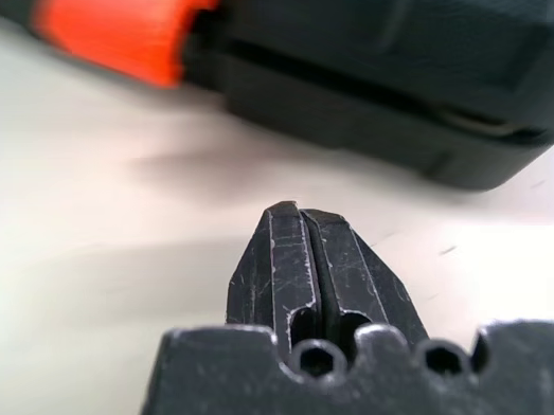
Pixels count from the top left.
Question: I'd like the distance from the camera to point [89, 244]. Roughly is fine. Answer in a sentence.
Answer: Relative to the camera, point [89, 244] sits at a depth of 11 cm.

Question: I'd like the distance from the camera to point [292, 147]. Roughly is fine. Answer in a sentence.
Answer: Relative to the camera, point [292, 147] sits at a depth of 13 cm.

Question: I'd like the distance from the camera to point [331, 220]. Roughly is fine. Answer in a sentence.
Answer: Relative to the camera, point [331, 220] sits at a depth of 8 cm.

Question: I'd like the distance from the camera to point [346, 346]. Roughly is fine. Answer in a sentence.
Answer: Relative to the camera, point [346, 346] sits at a depth of 6 cm.

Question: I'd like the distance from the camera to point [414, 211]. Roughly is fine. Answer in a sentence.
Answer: Relative to the camera, point [414, 211] sits at a depth of 13 cm.

